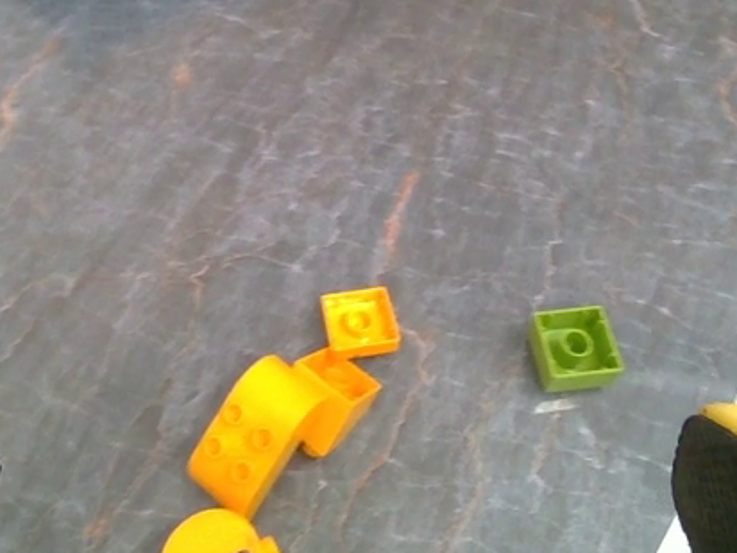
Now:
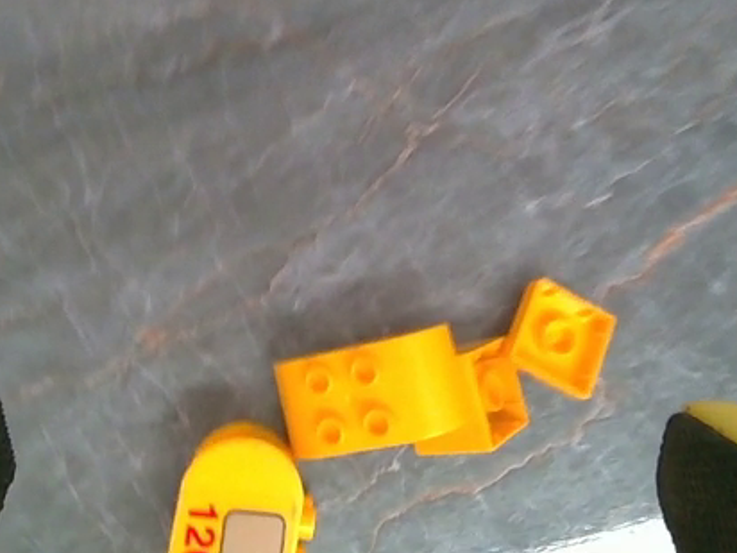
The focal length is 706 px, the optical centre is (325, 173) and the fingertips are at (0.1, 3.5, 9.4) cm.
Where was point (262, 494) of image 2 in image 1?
[223, 545]
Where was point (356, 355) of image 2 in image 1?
[225, 410]
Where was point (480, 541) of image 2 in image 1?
[413, 488]
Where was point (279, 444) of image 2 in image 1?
[218, 508]
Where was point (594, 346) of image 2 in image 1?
[384, 309]
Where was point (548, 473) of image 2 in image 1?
[423, 411]
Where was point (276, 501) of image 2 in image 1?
[237, 543]
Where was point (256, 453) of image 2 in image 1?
[199, 521]
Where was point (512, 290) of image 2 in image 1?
[318, 321]
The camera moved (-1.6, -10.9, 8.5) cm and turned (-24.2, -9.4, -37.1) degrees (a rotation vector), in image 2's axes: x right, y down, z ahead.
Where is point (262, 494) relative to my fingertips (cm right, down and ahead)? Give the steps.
Match in image 1: (223, 545)
Lens distortion: small
With the camera's turn undone = (223, 545) rotated by (24.2, 9.4, 37.1) degrees = (246, 148)
Parallax in y = 148 - 494 = -346 px
Pixels from centre = 148 - 173 = -25 px
Depth = (focal length × move down - pixels from centre × move ahead) / parallax = (706 × (-10.9) - (-25) × 8.5) / (-346) = (-7695.4 - (-212.5)) / (-346) = -7482.9 / (-346) = 21.6 cm
Right of the camera = (x - centre x) × depth / focal length = (262 - 325) × 21.6 / 706 = -1.9 cm
Down from the camera = (y - centre y) × depth / focal length = (494 - 173) × 21.6 / 706 = 9.8 cm
From the fingertips = (right, down, depth) - fingertips = (-1.9, 9.8, 21.6) - (0.1, 3.5, 9.4) = (-2.0, 6.3, 12.2) cm
Between the fingers? no
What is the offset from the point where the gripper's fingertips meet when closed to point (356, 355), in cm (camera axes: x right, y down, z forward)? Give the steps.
Match in image 1: (225, 410)
Lens distortion: small
With the camera's turn undone = (225, 410) rotated by (24.2, 9.4, 37.1) degrees = (312, 55)
Parallax in y = 55 - 355 = -300 px
Pixels from centre = 55 - 173 = -118 px
Depth = (focal length × move down - pixels from centre × move ahead) / parallax = (706 × (-10.9) - (-118) × 8.5) / (-300) = (-7695.4 - (-1003)) / (-300) = -6692.4 / (-300) = 22.3 cm
Right of the camera = (x - centre x) × depth / focal length = (356 - 325) × 22.3 / 706 = 1.0 cm
Down from the camera = (y - centre y) × depth / focal length = (355 - 173) × 22.3 / 706 = 5.7 cm
From the fingertips = (right, down, depth) - fingertips = (1.0, 5.7, 22.3) - (0.1, 3.5, 9.4) = (0.9, 2.2, 12.9) cm
Between the fingers? no
